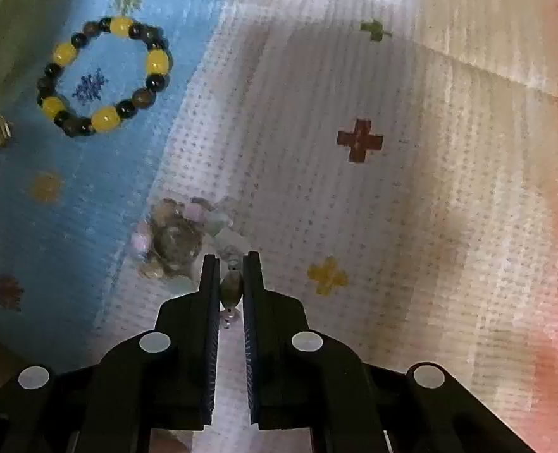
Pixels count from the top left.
range point column 174, row 199 to point column 78, row 18 (centimeters) ... 13.5
point column 257, row 53 ↔ point column 383, row 24 distance (centimeters) ... 6.7
point column 78, row 18 camera depth (centimeters) ... 18.5
estimated 3D distance, point column 183, row 448 to point column 20, row 54 (centimeters) ... 23.8
